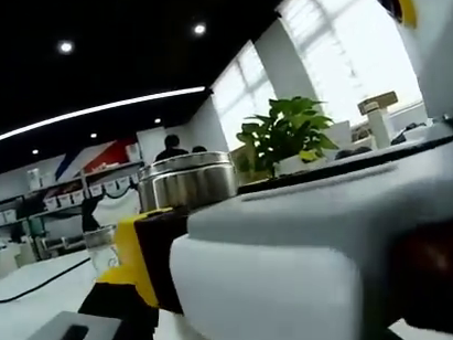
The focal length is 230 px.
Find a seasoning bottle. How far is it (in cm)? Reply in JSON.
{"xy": [186, 180], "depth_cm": 8.4}
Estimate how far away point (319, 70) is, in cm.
228.5
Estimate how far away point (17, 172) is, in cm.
380.7
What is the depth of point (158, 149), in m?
5.281
